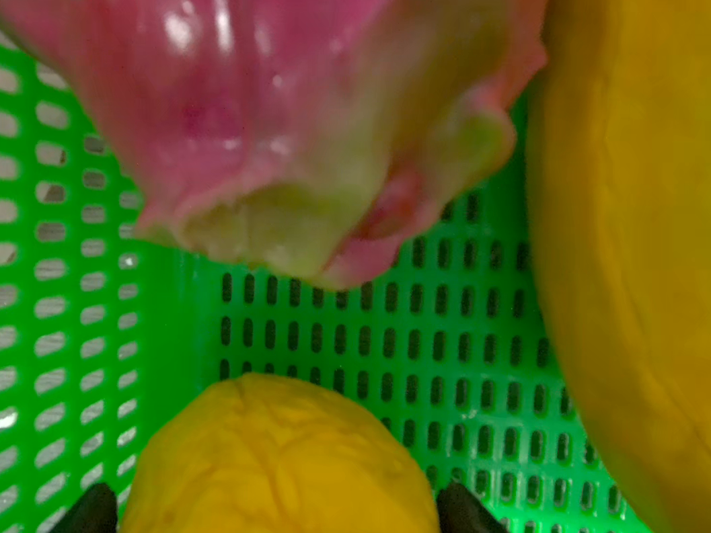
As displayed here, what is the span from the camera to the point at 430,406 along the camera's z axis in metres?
0.130

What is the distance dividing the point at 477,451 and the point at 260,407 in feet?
0.237

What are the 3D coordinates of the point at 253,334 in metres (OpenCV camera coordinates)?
(-0.030, 0.019, 0.129)

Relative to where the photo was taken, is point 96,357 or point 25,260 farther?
point 96,357

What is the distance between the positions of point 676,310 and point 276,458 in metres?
0.073

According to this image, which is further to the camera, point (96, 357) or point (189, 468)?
point (96, 357)

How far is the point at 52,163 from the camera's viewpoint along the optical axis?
8.0cm

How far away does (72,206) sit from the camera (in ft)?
0.280

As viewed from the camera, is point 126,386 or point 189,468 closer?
point 189,468

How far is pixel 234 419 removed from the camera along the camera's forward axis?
0.082 m

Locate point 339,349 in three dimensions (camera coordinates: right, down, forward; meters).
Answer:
(-0.006, 0.022, 0.131)

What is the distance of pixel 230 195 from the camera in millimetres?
52

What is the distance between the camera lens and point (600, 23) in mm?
83

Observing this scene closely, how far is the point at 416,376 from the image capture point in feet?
0.426

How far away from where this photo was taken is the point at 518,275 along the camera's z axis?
4.98 inches

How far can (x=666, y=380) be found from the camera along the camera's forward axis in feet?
0.286

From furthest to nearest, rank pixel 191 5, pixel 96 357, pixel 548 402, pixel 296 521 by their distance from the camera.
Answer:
pixel 548 402 > pixel 96 357 > pixel 296 521 > pixel 191 5

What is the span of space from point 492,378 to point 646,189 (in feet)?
0.200

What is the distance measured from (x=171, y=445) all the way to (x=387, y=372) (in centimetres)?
6.5

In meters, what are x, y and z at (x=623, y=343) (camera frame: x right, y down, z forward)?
(0.046, 0.013, 0.090)

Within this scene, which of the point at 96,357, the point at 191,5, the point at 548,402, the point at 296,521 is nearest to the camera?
the point at 191,5

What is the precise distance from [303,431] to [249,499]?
15mm

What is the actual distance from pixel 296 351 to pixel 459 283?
0.155 ft
